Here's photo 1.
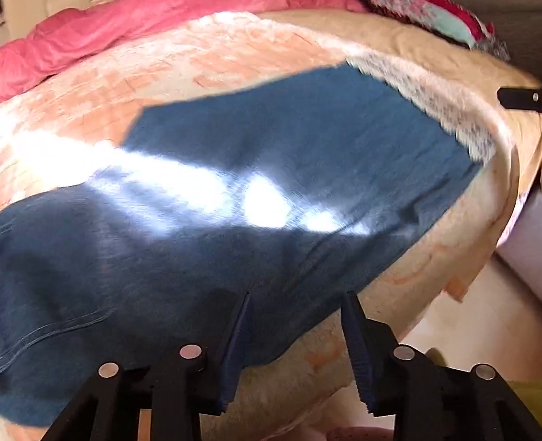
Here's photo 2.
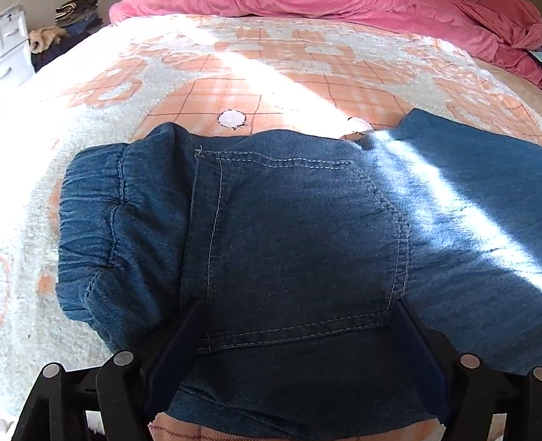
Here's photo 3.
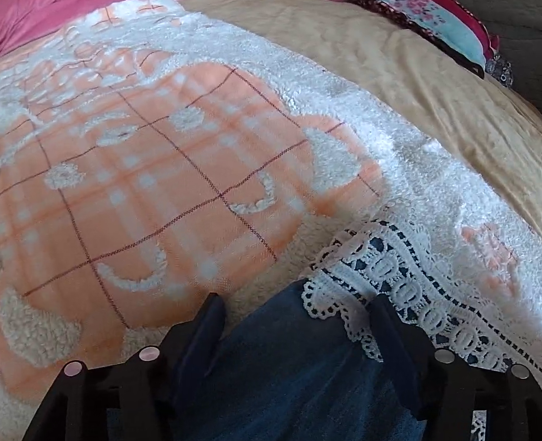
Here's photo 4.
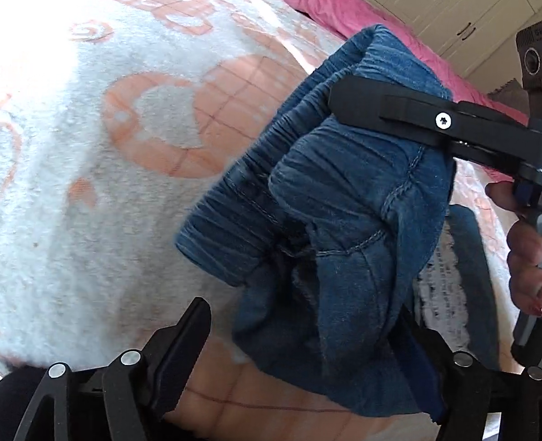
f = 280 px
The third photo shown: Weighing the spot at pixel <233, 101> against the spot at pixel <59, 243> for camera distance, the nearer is the spot at pixel <59, 243>.
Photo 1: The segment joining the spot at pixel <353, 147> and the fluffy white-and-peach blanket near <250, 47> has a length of 13.6 in.
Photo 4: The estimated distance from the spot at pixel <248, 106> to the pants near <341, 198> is 6.5 in.
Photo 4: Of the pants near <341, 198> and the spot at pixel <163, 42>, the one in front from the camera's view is the pants near <341, 198>.
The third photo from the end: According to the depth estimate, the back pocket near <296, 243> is 5.0 in from the camera.
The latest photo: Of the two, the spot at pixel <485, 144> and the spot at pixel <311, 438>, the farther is the spot at pixel <311, 438>.
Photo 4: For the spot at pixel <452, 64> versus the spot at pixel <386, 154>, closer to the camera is the spot at pixel <386, 154>.
